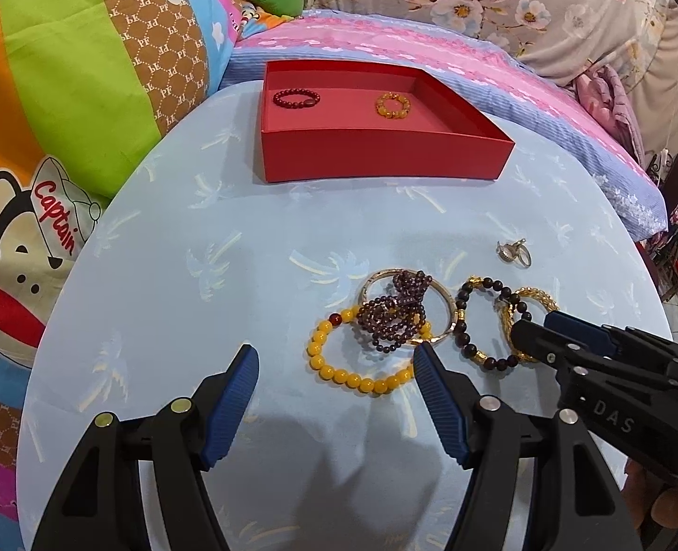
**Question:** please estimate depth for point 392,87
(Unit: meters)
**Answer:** 0.381

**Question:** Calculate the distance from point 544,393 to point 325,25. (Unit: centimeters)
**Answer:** 93.7

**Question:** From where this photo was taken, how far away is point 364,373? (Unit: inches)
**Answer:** 6.0

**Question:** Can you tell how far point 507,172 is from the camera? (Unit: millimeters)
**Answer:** 286

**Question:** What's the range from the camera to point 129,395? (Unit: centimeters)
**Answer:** 12.3

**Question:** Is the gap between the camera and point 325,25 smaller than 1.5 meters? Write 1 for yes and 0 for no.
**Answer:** 1

